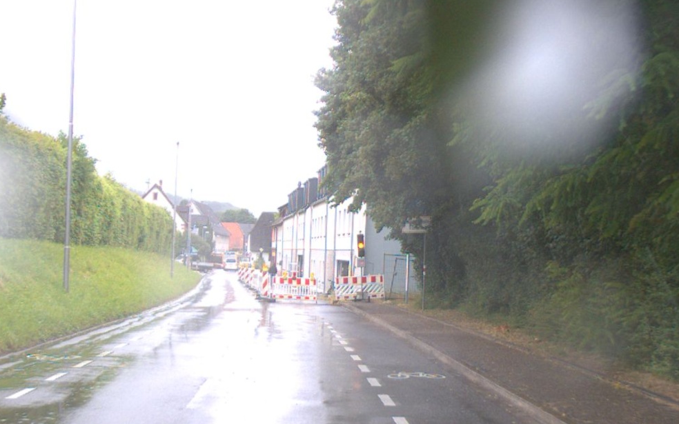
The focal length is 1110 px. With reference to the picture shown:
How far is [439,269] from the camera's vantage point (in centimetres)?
3844

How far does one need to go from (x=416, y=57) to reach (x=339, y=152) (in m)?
18.6

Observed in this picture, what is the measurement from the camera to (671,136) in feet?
37.0

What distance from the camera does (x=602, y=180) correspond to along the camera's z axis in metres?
13.7

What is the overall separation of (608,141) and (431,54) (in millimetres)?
2904

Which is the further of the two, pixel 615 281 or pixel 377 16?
pixel 615 281

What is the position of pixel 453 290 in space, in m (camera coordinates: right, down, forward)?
(3.85, 2.52, 37.45)

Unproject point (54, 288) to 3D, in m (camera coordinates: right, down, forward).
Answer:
(-6.87, 1.76, 26.82)

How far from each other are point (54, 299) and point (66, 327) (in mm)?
2406

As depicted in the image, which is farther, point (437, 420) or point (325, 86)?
point (325, 86)

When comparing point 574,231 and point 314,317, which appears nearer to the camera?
point 574,231

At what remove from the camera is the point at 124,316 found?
30.7 meters

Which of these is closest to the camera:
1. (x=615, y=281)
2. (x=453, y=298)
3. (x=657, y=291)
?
(x=657, y=291)

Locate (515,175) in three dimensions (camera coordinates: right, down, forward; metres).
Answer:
(2.81, -0.55, 17.84)

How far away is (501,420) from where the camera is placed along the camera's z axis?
36.1 feet

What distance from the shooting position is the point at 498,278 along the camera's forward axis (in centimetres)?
2833

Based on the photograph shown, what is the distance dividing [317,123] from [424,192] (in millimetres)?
5967

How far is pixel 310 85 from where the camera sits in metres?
39.1

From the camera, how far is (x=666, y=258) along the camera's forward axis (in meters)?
13.5

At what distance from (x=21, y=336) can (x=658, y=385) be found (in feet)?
36.5

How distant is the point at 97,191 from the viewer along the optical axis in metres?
53.1

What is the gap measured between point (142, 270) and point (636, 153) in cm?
4103

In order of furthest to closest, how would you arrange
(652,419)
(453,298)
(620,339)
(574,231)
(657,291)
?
(453,298) → (574,231) → (620,339) → (657,291) → (652,419)
